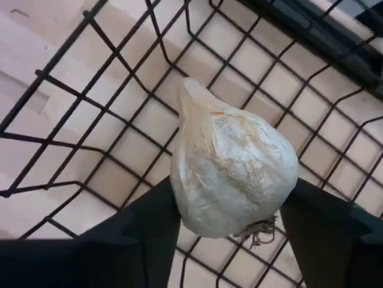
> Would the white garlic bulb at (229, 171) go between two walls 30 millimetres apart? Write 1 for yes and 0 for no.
0
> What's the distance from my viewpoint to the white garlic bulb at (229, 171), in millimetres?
76
